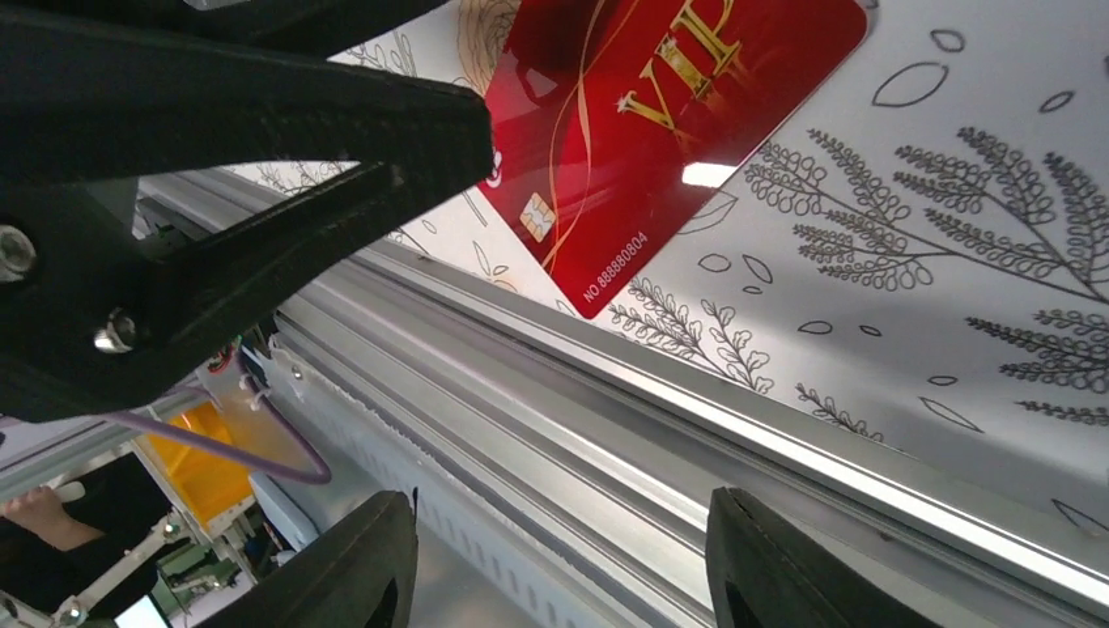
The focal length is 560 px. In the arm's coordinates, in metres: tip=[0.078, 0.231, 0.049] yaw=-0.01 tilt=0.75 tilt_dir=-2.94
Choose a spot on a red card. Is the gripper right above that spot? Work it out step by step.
Red card: at (645, 88)
Where the gripper would land: (710, 387)
Error right in the image ~ -0.020 m
Error up in the image ~ 0.059 m
Image right, in the arm's axes = (cos(yaw), sin(yaw)) = (cos(-0.01), sin(-0.01)) = (1.000, -0.010)
Image up, in the arm's axes = (-sin(yaw), cos(yaw)) = (0.010, 1.000)
Move = error right * image right + error up * image up = -0.020 * (1.000, -0.010) + 0.059 * (0.010, 1.000) = (-0.019, 0.059) m
New position = tip + move = (0.078, 0.231) + (-0.019, 0.059) = (0.059, 0.290) m
Distance to move = sqrt((-0.019)**2 + 0.059**2) = 0.062 m
Lined up (within 0.02 m)? 0.062 >= 0.02, so no
